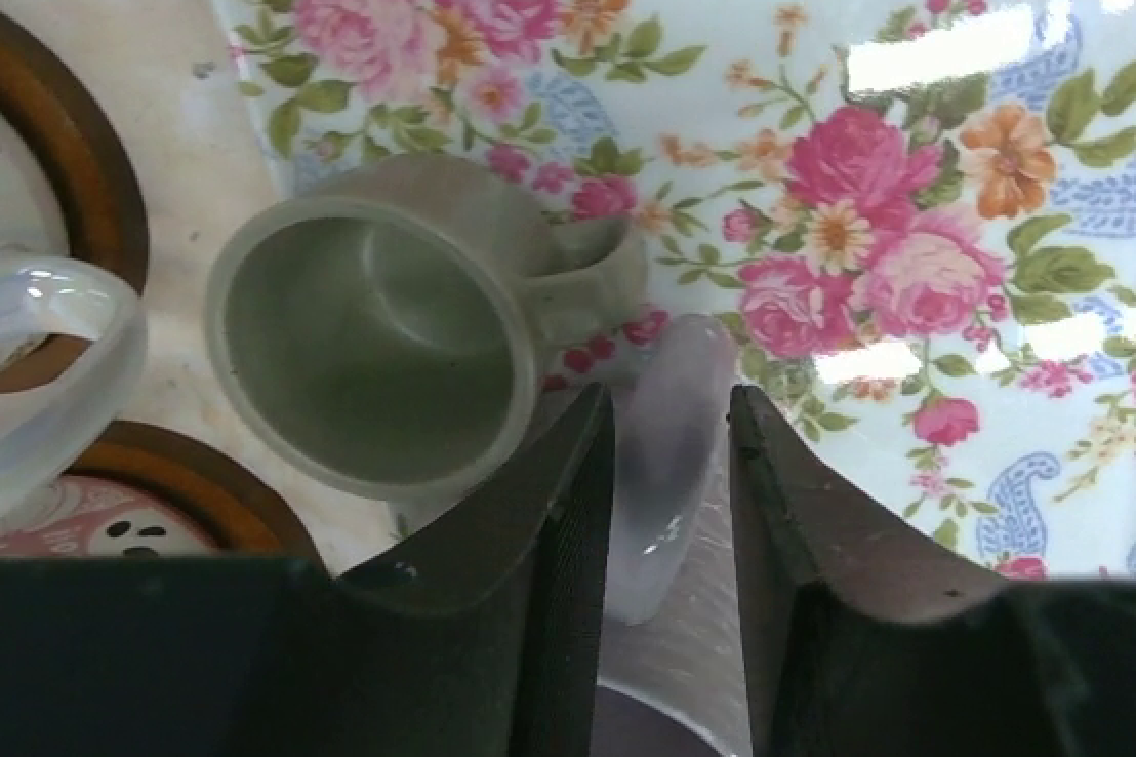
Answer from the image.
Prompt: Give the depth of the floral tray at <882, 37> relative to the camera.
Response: approx. 186 mm

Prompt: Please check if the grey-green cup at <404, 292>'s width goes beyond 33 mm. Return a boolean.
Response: true

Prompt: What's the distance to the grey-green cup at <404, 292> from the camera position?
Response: approx. 215 mm

